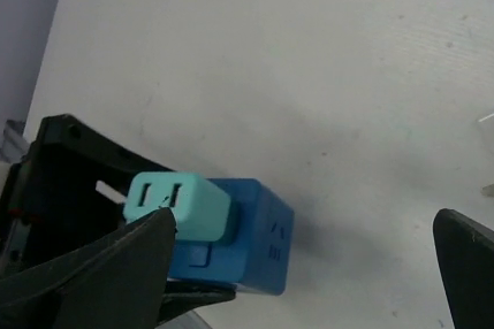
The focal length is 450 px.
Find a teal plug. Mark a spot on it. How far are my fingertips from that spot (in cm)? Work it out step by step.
Where the fingertips would meet: at (303, 220), depth ~ 14.9 cm
Teal plug: at (199, 205), depth ~ 21.5 cm
Ahead = object depth - fingertip depth = 21.5 - 14.9 = 6.6 cm
Right of the fingertips ~ -5.0 cm
Down from the fingertips ~ 0.1 cm
Distance = sqrt(ahead**2 + right**2 + down**2) = sqrt(6.6**2 + (-5.0)**2 + 0.1**2) = 8.3 cm
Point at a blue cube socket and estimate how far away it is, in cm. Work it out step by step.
Location: (248, 261)
Edges: (226, 284), (241, 179)
Apparent span = sqrt((241 - 226)**2 + (284 - 179)**2) = 106 px
Actual span ~ 5.8 cm
Distance from the camera = focal length * actual span / apparent span = 450 * 5.8 / 106 = 24.6 cm
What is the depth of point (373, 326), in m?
0.310
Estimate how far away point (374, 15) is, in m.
0.322
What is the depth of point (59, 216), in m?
0.252
